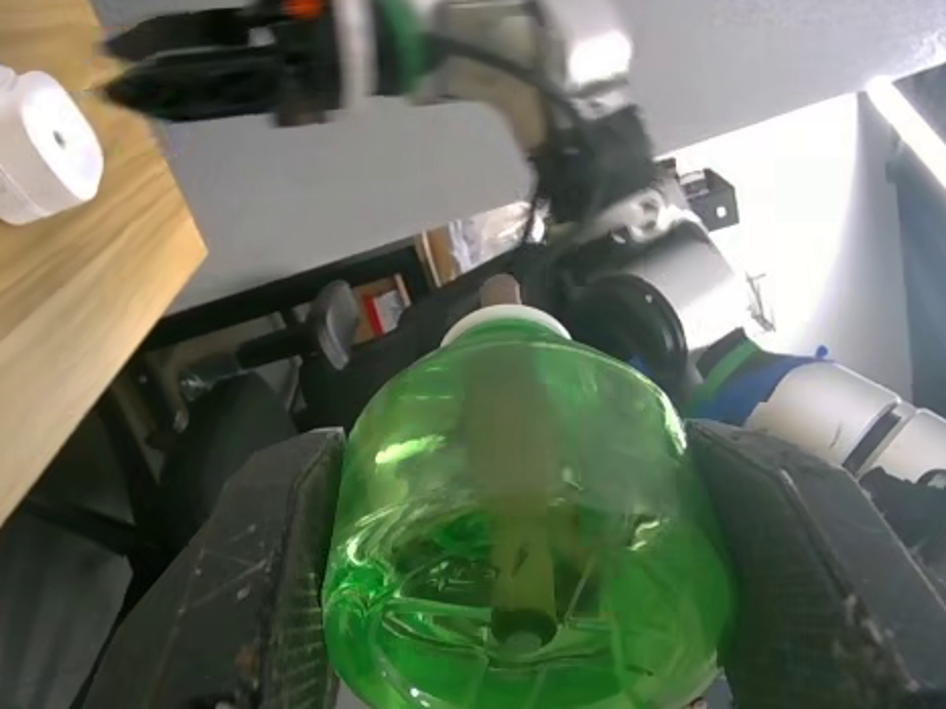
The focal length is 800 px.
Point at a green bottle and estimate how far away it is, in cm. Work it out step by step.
Location: (526, 592)
Endpoints: (340, 499), (721, 562)
Size in the image = sqrt((721 - 340)^2 + (562 - 499)^2) = 386 px
Actual size: about 3.9 cm
Depth = focal length * actual size / size in the image = 800 * 3.9 / 386 = 8.1 cm
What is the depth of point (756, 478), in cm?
7.7
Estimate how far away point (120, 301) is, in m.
0.453
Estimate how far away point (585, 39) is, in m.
0.351
